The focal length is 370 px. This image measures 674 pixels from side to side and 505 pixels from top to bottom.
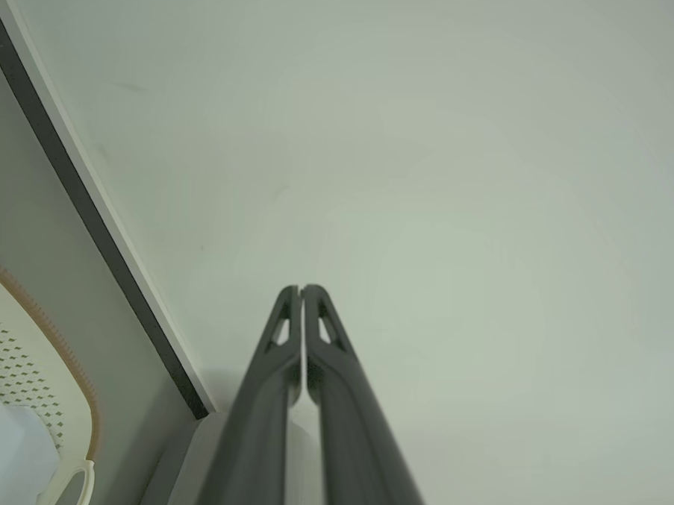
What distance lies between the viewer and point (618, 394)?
81.5 centimetres

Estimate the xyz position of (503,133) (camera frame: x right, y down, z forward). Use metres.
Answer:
(0.242, -0.174, 0.566)

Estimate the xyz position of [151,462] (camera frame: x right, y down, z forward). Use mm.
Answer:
(-384, 440, 694)

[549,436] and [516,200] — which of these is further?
[549,436]

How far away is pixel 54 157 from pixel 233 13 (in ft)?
1.26

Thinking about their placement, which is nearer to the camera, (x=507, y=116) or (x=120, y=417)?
(x=507, y=116)

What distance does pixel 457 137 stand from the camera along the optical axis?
0.57 metres

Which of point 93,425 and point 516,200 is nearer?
point 93,425

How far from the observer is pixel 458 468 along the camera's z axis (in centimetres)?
96.1

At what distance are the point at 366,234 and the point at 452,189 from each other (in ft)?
0.50

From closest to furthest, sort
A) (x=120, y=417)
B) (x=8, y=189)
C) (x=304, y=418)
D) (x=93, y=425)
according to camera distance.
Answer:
(x=93, y=425) < (x=8, y=189) < (x=120, y=417) < (x=304, y=418)

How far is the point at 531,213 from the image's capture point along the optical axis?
0.63 metres

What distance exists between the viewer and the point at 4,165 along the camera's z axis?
1.575 ft

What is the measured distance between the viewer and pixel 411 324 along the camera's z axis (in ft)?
2.42

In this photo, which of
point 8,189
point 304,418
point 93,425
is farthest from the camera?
point 304,418

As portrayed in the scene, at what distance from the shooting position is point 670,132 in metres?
0.56

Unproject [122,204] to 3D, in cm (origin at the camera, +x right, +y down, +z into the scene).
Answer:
(-38.1, -8.7, 61.0)

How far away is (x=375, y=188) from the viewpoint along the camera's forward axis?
23.73 inches

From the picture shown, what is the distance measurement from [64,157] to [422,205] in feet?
1.98

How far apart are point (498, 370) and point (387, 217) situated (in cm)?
43.2

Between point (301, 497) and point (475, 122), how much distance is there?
66.3 cm

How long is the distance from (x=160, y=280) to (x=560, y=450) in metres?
1.02

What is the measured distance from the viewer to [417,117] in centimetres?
55.3
